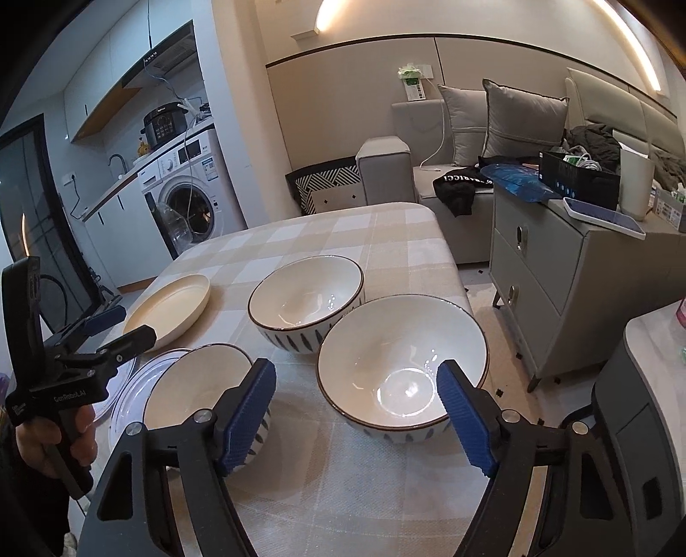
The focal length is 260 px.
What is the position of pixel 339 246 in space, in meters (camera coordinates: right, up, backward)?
(-0.027, 0.087, -0.449)

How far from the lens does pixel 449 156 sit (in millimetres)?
1236

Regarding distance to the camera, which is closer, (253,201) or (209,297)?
(209,297)

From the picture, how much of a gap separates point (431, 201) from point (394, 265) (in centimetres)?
61.8

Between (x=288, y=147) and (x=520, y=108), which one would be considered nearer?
(x=520, y=108)

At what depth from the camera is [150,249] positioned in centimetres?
143.3

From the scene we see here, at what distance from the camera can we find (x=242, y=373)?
194 mm

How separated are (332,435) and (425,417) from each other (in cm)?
7.5

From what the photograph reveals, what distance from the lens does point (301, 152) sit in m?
1.475

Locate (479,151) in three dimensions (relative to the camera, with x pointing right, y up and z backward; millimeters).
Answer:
(612, 721, -1052)

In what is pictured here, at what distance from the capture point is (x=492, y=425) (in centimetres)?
6.6

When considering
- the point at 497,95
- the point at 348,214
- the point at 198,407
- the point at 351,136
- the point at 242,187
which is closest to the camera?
the point at 198,407

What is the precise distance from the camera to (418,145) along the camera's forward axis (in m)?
1.262

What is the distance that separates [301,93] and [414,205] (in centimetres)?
131.5

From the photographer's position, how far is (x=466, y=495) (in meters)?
0.128

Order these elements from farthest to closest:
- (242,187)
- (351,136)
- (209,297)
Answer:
(351,136) → (242,187) → (209,297)

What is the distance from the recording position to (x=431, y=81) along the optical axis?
3.576ft

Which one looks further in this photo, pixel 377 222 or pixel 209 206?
pixel 209 206

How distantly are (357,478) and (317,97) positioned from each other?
5.647 ft

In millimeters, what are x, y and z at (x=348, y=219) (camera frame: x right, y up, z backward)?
(-14, 166, -548)

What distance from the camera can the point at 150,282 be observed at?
64.56 inches

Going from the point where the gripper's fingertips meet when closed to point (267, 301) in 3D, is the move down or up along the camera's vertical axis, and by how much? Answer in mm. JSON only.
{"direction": "up", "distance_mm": 31}

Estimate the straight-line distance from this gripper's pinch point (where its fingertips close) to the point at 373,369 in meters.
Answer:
0.091

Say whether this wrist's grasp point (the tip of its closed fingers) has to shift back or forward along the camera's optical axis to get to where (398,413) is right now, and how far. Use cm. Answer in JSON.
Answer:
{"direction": "forward", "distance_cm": 5.6}

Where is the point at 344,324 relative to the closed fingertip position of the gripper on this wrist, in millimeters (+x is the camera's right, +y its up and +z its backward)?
(-9, 15, -74)

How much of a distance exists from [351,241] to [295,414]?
1.056 ft

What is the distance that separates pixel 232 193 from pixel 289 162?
53.5 cm
